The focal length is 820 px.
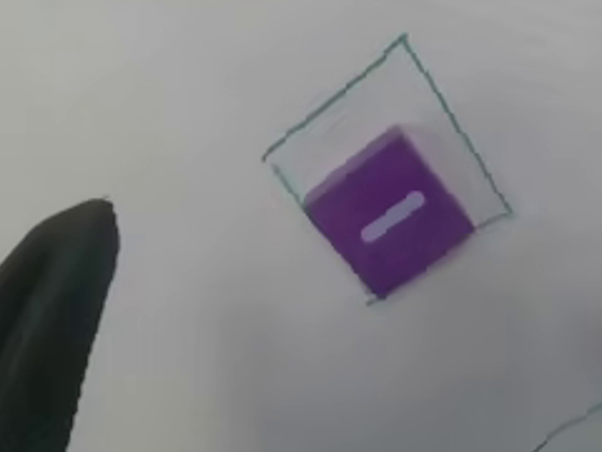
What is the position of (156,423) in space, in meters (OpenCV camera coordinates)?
(-0.040, 0.055, 0.228)

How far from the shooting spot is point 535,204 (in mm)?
206

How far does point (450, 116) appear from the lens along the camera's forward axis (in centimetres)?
20.1

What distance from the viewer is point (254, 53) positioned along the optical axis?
200 millimetres

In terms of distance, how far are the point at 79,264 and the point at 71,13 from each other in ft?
0.35

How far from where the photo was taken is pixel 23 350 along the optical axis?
0.311 ft

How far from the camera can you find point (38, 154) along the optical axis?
8.27 inches

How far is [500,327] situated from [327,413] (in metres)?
0.05

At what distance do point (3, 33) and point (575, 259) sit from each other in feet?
0.50

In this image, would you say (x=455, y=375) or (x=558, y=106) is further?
(x=455, y=375)

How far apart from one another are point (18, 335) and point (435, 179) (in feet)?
0.39

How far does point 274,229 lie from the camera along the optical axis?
0.694 ft

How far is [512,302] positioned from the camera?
0.699 feet

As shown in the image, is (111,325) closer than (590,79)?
No

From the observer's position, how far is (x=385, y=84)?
0.657 feet

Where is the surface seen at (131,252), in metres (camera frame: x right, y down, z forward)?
(-0.044, 0.007, 0.215)

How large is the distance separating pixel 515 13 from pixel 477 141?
31 millimetres

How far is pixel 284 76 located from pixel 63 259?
0.339ft

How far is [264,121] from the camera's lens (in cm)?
20.5

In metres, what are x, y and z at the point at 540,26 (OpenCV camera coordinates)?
(0.057, -0.047, 0.195)
